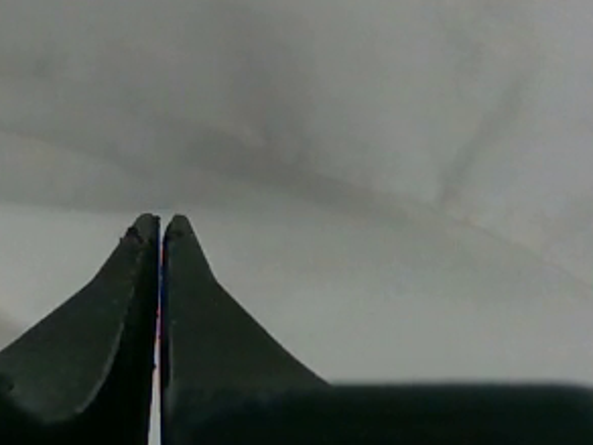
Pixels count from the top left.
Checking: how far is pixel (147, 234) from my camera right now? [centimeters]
14.1
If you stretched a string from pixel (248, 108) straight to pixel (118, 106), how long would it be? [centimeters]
2.5
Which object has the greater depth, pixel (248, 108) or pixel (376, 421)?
pixel (248, 108)
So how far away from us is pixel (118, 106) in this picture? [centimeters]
14.8
